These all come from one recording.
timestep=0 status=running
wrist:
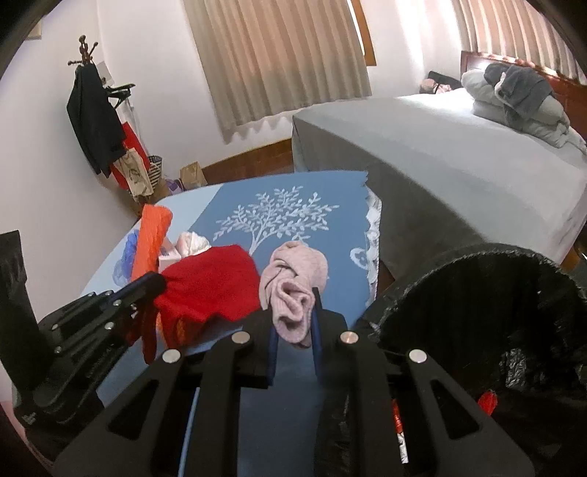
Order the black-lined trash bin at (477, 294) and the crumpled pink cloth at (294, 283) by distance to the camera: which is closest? The crumpled pink cloth
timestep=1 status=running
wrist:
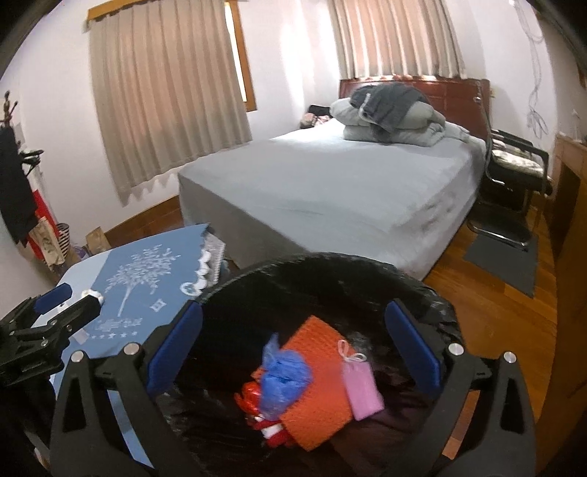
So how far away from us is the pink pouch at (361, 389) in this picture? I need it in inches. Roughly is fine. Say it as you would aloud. Nine inches
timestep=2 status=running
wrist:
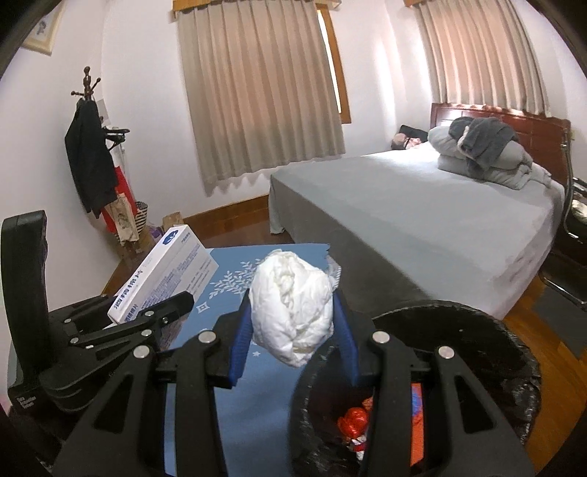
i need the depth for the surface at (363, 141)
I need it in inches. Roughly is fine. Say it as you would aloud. Ninety-six inches
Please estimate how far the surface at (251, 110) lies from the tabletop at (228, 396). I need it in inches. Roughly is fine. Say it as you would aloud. Eighty-seven inches
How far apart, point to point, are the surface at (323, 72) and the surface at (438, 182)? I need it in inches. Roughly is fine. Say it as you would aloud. Sixty-nine inches
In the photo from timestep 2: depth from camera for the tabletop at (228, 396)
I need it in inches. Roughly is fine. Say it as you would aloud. Ten inches
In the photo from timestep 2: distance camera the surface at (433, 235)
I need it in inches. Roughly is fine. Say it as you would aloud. Twenty-two inches
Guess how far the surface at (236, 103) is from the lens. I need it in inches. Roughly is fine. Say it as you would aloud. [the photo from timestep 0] Sixty-six inches
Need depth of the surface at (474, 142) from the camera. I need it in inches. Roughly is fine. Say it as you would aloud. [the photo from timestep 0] Twenty-one inches
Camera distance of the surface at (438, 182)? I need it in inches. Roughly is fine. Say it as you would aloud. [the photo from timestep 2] Forty inches
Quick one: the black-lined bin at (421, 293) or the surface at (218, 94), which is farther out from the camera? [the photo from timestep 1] The surface at (218, 94)
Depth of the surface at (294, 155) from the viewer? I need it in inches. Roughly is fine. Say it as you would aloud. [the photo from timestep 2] Eighty-six inches
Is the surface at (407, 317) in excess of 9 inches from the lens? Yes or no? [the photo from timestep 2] Yes
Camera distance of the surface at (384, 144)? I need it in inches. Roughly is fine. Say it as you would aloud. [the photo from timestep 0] Twenty-six inches
